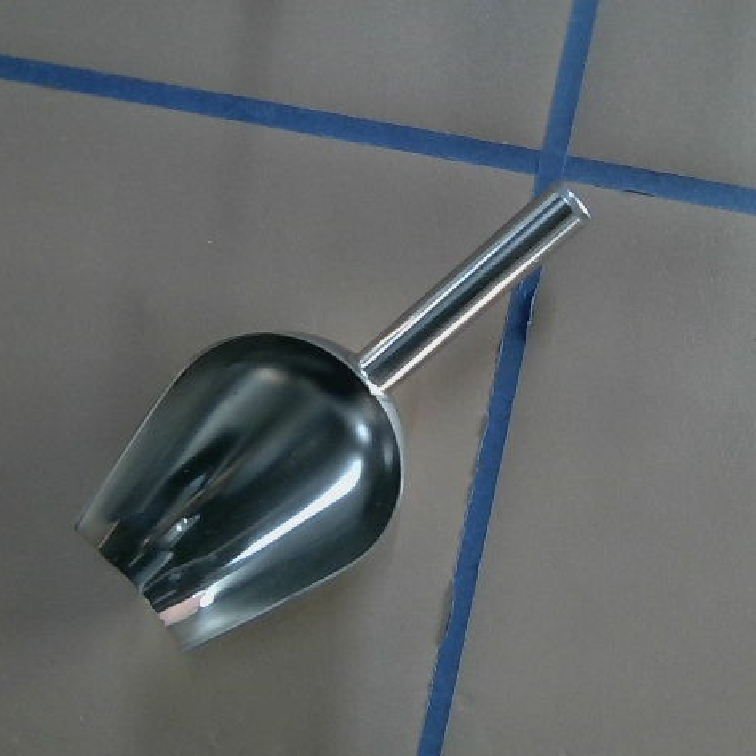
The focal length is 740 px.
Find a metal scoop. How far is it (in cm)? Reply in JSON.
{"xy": [256, 480], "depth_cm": 28.8}
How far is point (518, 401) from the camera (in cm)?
30.6
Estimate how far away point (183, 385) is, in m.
0.281
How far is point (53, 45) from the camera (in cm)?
30.9
